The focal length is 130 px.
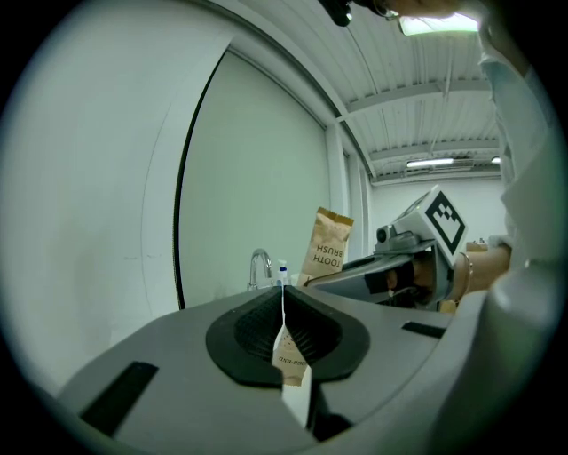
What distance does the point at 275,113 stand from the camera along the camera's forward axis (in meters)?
0.92

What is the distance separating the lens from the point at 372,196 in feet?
13.33

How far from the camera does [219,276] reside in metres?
0.58

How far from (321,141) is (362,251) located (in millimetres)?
1948

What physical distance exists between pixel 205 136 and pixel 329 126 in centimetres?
177.4

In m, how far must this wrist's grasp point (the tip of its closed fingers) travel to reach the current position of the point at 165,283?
0.43

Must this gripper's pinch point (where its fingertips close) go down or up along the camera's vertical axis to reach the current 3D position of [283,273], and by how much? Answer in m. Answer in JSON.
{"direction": "down", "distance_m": 0.165}

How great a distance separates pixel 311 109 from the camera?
1.34 meters

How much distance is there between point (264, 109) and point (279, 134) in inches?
8.91

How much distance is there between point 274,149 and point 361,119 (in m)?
2.03

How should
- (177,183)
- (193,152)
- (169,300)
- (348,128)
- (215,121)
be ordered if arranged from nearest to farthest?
(169,300) → (177,183) → (193,152) → (215,121) → (348,128)

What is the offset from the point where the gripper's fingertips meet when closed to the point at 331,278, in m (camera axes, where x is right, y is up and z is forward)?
(0.035, 0.006, 0.001)

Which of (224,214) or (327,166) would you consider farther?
(327,166)

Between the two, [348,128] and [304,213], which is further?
[348,128]

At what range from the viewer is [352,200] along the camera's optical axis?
2308mm

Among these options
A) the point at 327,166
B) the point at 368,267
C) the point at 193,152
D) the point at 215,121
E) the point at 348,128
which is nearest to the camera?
the point at 368,267

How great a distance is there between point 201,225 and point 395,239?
636mm

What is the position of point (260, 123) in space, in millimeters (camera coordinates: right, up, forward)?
(-161, 703, 798)

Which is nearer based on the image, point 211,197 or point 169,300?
point 169,300

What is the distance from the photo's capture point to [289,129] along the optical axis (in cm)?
104.5

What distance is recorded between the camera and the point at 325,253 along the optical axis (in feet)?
0.44

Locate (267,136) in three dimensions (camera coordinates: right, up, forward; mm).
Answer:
(-113, 626, 845)

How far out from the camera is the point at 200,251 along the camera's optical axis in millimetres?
522

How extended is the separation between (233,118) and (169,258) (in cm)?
80.2

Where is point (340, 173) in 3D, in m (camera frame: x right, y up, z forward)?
(0.702, 0.633, 1.527)

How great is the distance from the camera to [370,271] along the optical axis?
0.10 meters

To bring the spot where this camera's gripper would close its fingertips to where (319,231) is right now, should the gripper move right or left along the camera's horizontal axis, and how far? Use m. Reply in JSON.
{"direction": "right", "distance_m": 0.030}
